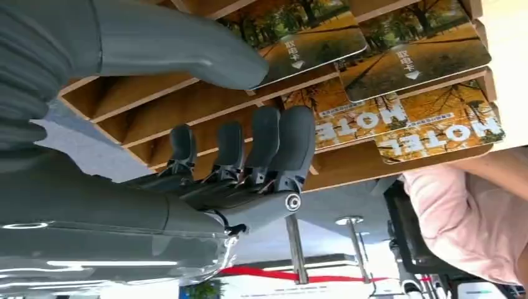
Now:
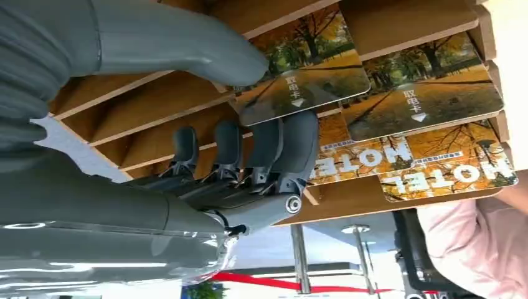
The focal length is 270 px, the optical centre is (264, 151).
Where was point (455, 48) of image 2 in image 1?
[444, 8]
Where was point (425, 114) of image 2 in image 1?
[418, 72]
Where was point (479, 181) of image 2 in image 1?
[470, 139]
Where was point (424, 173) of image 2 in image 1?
[419, 135]
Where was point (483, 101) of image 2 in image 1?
[472, 56]
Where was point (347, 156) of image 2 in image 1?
[345, 120]
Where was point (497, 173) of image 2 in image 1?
[487, 130]
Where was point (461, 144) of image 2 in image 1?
[451, 105]
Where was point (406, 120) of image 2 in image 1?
[401, 79]
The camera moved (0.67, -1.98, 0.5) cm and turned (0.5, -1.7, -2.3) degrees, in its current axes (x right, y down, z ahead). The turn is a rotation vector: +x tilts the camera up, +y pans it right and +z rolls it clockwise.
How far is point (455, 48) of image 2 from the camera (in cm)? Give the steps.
In image 1: (444, 8)
Lens distortion: small
With the camera's turn undone = (444, 8) rotated by (-0.5, 1.7, 2.3) degrees = (461, 16)
Parallax in y = 16 - 48 = -32 px
Pixels from centre = 16 - 151 = -135 px
Depth = (focal length · move down - pixels from centre · move ahead) / parallax = (270 · (-1.98) - (-135) · 0.5) / (-32) = (-534.6 - (-67.5)) / (-32) = -467.1 / (-32) = 14.6 cm
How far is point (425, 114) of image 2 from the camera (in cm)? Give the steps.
In image 1: (418, 72)
Lens distortion: small
With the camera's turn undone = (418, 72) rotated by (-0.5, 1.7, 2.3) degrees = (431, 80)
Parallax in y = 80 - 114 = -34 px
Pixels from centre = 80 - 151 = -71 px
Depth = (focal length · move down - pixels from centre · move ahead) / parallax = (270 · (-1.98) - (-71) · 0.5) / (-34) = (-534.6 - (-35.5)) / (-34) = -499.1 / (-34) = 14.7 cm
